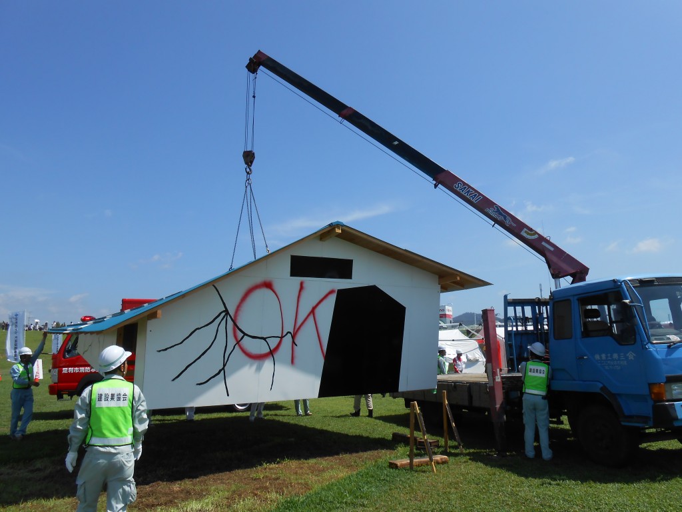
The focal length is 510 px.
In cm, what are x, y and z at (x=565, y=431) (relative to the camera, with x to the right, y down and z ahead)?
(521, 405, 1177)

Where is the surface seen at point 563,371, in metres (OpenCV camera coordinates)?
(3.97, 2.06, 9.06)

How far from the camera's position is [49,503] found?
275 inches

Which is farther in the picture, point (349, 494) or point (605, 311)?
point (605, 311)

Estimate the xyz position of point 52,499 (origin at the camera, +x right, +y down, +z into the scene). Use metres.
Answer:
(-4.10, 3.45, 7.22)

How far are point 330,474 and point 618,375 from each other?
15.8ft

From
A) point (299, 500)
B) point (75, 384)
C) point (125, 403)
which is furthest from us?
point (75, 384)

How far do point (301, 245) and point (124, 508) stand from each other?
222 inches

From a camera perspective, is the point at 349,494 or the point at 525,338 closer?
the point at 349,494

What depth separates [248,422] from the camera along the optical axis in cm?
1384

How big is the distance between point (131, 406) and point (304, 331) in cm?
466

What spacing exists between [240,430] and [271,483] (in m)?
4.97

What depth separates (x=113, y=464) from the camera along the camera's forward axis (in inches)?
196

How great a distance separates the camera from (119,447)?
5055mm

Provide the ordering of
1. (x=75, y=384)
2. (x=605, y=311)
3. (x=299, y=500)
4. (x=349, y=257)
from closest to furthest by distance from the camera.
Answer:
(x=299, y=500) → (x=605, y=311) → (x=349, y=257) → (x=75, y=384)

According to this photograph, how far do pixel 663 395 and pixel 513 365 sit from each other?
4164mm

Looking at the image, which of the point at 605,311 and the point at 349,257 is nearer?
the point at 605,311

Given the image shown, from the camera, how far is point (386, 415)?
49.2 ft

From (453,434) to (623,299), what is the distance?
555cm

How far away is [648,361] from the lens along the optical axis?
24.3 ft

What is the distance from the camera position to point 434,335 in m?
11.0

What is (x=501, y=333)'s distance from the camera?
2286cm

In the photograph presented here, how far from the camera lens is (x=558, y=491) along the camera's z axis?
681 centimetres
